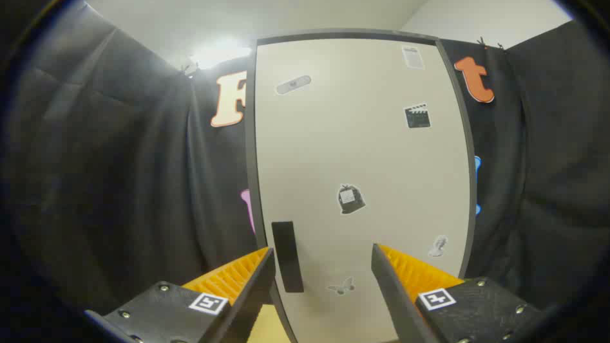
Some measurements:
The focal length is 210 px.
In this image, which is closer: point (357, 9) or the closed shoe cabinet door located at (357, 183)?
The closed shoe cabinet door located at (357, 183).
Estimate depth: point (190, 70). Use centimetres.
100.7 cm.
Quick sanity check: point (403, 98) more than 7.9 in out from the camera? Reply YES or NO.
YES.
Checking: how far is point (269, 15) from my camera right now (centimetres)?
137.3 cm.
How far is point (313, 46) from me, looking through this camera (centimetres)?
31.8 cm.
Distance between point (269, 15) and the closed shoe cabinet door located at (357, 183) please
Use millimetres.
1985 mm.
